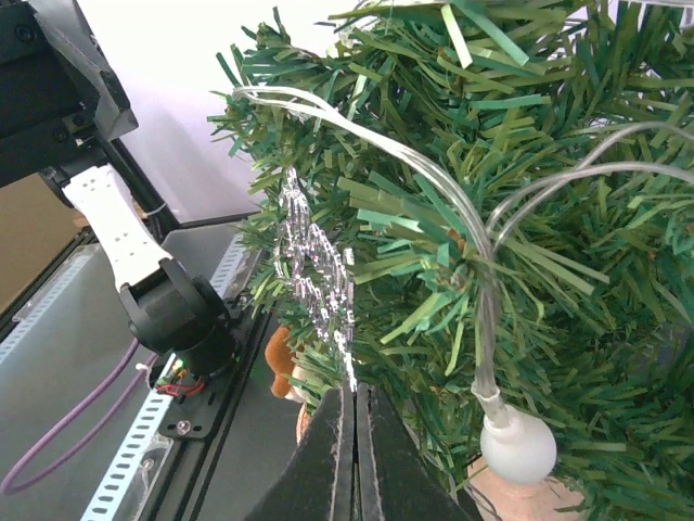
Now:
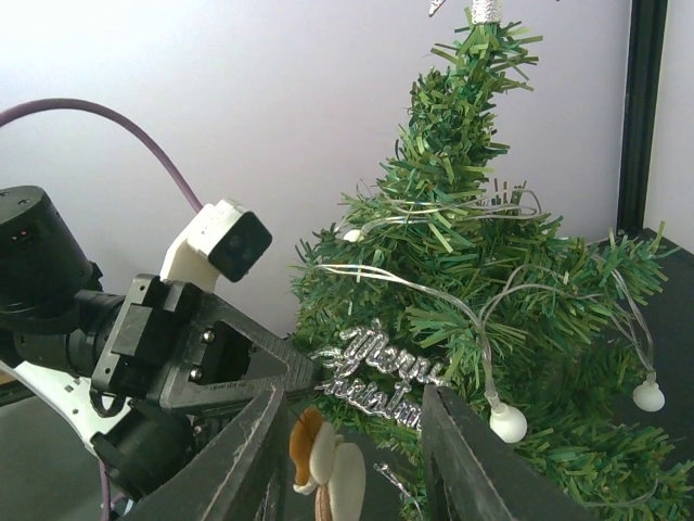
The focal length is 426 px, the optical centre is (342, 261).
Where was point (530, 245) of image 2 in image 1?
[688, 97]
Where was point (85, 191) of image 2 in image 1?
[149, 28]
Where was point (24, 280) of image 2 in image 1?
out of view
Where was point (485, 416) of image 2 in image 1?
[470, 417]
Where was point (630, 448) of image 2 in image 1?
out of view
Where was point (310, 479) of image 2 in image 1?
[292, 392]
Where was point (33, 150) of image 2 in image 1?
out of view
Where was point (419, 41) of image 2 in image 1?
out of view
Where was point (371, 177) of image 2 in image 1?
hidden
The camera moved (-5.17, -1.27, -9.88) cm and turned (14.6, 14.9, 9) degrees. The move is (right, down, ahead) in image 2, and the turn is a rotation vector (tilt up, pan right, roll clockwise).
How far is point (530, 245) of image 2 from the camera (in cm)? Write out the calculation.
Match in image 1: (688, 97)
Lens distortion: small
Corrected for the turn = (688, 97) rotated by (-14.6, -14.9, -9) degrees = (503, 193)
Parallax in y = 193 - 245 = -52 px
Pixels from centre = 193 - 261 = -68 px
Depth = (focal length · move down - pixels from centre · move ahead) / parallax = (426 · (-1.27) - (-68) · (-9.88)) / (-52) = (-541.02 - 671.84) / (-52) = -1212.86 / (-52) = 23.3 cm
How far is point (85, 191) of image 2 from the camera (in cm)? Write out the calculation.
Match in image 1: (149, 28)
Lens distortion: small
Corrected for the turn = (149, 28) rotated by (-14.6, -14.9, -9) degrees = (-7, 170)
Parallax in x = -7 - 85 = -92 px
Pixels from centre = -7 - 342 = -349 px
Depth = (focal length · move right - pixels from centre · move ahead) / parallax = (426 · (-5.17) - (-349) · (-9.88)) / (-92) = (-2202.42 - 3448.12) / (-92) = -5650.54 / (-92) = 61.4 cm
